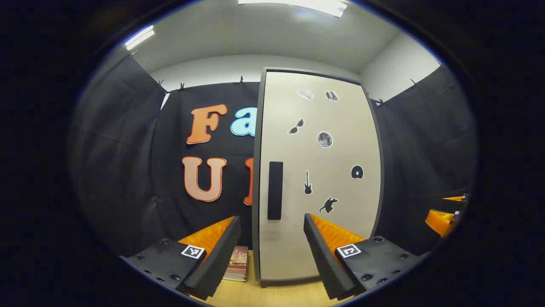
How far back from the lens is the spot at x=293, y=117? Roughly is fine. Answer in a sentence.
From where the picture was taken, the spot at x=293, y=117 is about 14 inches away.
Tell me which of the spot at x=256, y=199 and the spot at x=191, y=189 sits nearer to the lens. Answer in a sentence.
Measured from the camera, the closer of the spot at x=256, y=199 and the spot at x=191, y=189 is the spot at x=256, y=199.
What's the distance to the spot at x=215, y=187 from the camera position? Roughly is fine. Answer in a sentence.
From the viewpoint of this photo, the spot at x=215, y=187 is 30 inches away.
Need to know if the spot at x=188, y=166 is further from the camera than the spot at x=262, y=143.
yep
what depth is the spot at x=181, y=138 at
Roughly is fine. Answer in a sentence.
The picture puts the spot at x=181, y=138 at a depth of 32 inches.
